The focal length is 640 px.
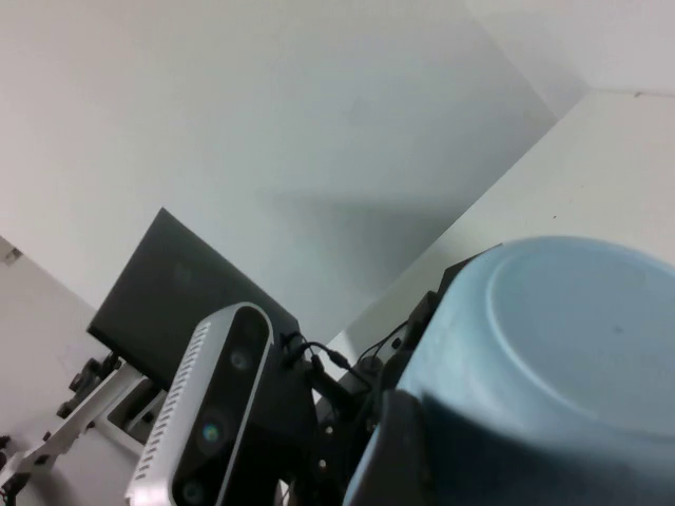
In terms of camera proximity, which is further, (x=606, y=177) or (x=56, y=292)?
(x=56, y=292)

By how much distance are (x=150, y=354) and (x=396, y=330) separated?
496 mm

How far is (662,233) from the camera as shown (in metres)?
0.724

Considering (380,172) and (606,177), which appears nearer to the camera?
(606,177)

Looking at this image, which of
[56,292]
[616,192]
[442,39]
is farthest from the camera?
[56,292]

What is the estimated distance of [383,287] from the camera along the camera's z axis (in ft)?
4.208

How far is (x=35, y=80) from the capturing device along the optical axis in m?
1.059

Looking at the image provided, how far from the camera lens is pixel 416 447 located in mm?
95

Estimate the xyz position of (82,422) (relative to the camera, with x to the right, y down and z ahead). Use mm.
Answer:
(-694, 457, 1812)

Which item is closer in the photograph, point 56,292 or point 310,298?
point 310,298

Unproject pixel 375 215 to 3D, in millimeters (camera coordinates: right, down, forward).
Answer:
(91, -87, 1225)

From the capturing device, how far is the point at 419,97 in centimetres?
115.6

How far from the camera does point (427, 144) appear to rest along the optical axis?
1191 millimetres

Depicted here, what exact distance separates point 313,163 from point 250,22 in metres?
0.263

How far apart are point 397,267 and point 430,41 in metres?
0.426

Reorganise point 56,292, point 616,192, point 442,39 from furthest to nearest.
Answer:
point 56,292, point 442,39, point 616,192

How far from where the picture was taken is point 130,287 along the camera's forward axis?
74.6 cm

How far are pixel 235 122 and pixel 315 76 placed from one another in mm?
162

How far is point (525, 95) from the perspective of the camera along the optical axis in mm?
1187

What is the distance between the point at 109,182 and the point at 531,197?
2.369 feet

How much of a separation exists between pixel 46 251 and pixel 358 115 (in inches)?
24.32

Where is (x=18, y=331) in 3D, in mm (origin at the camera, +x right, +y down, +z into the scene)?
(-942, 216, 1951)

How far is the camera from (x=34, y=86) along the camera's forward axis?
1062 millimetres
